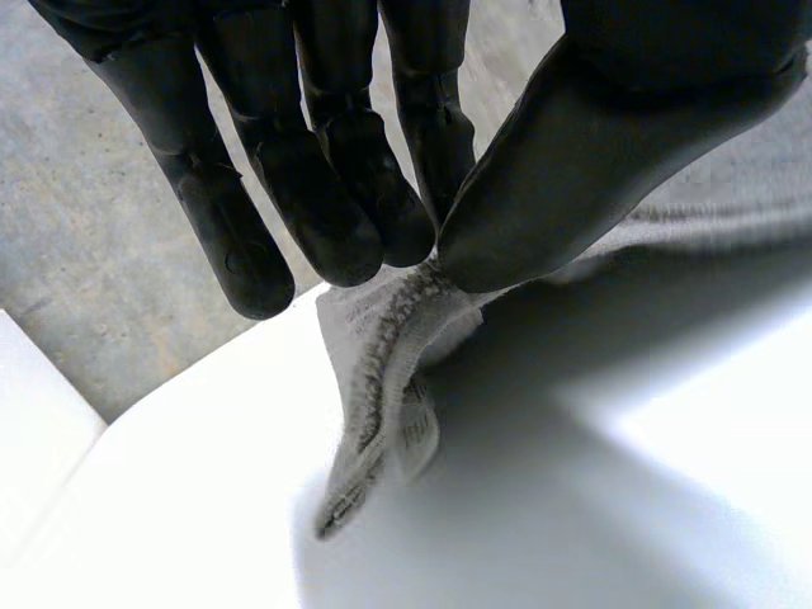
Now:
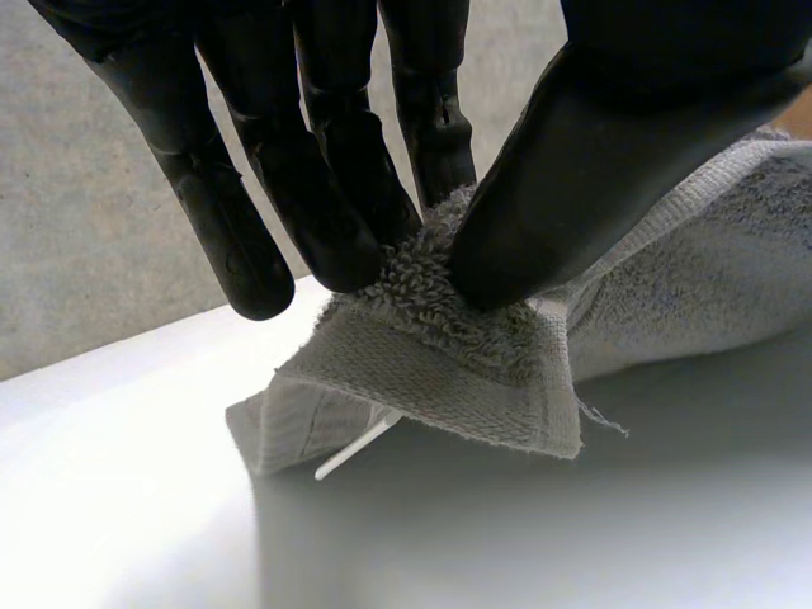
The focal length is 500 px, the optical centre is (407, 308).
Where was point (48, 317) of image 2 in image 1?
[200, 299]
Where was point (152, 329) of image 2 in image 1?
[307, 291]
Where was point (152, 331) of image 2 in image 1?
[308, 293]
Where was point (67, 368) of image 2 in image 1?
[229, 349]
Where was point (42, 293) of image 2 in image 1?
[187, 273]
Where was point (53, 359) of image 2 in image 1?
[217, 344]
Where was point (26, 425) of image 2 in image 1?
[188, 412]
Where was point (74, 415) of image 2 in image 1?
[233, 391]
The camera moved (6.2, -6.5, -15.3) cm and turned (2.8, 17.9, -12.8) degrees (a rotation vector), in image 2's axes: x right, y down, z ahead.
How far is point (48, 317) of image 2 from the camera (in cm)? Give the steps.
In image 1: (200, 299)
Lens distortion: small
With the camera's turn undone = (200, 299) rotated by (-2.8, -17.9, 12.8) degrees = (-10, 249)
Shift in y = 249 - 317 = -68 px
Pixels from centre = 249 - 308 = -59 px
Depth = (focal length × move down - pixels from centre × move ahead) / shift = (500 × (-6.5) - (-59) × (-15.3)) / (-68) = (-3250 - 902.7) / (-68) = -4152.7 / (-68) = 61.1 cm
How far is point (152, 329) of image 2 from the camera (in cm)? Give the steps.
In image 1: (307, 291)
Lens distortion: small
With the camera's turn undone = (307, 291) rotated by (-2.8, -17.9, 12.8) degrees = (134, 272)
Shift in y = 272 - 329 = -57 px
Pixels from centre = 272 - 308 = -36 px
Depth = (focal length × move down - pixels from centre × move ahead) / shift = (500 × (-6.5) - (-36) × (-15.3)) / (-57) = (-3250 - 550.8) / (-57) = -3800.8 / (-57) = 66.7 cm
